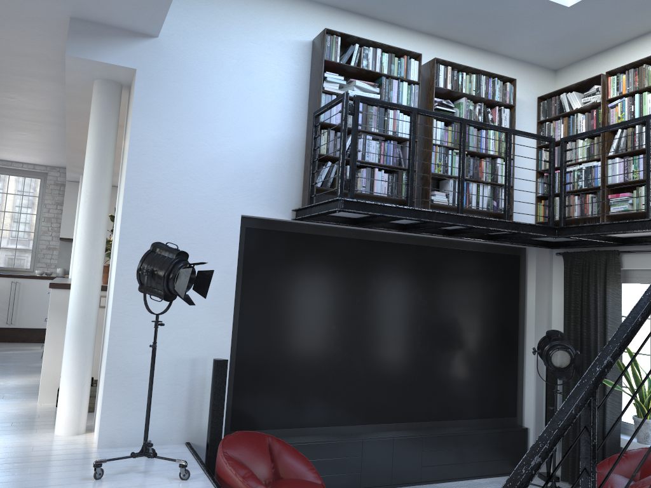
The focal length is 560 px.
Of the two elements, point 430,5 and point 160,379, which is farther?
point 430,5

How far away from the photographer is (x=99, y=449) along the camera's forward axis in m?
4.27

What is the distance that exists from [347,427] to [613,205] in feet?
10.8

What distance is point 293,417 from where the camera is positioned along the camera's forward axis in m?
5.06

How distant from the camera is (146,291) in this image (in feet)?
12.9

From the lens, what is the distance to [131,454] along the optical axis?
12.5 ft

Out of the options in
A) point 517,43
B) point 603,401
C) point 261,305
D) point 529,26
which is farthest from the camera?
point 517,43

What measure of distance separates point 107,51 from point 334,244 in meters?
2.57

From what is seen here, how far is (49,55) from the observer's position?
5255 millimetres

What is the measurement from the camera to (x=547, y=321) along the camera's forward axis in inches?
246

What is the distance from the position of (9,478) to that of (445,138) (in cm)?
446

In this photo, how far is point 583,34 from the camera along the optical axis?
18.6 feet

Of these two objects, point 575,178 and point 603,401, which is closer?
point 603,401

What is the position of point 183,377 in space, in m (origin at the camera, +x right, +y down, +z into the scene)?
(-1.15, 1.27, 4.58)

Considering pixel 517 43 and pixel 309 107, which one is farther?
pixel 517 43

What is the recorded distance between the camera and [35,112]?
721 centimetres

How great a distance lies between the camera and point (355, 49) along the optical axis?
17.1 feet

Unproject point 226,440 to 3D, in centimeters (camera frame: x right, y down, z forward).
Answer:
(-72, 161, 413)

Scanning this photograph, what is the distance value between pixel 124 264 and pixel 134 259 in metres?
0.08

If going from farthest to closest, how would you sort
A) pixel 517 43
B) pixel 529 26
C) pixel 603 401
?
pixel 517 43 → pixel 529 26 → pixel 603 401

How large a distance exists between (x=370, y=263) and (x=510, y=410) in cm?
233

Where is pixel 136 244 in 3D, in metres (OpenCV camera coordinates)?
(-1.51, 0.19, 4.50)

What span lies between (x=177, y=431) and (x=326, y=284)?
179 cm
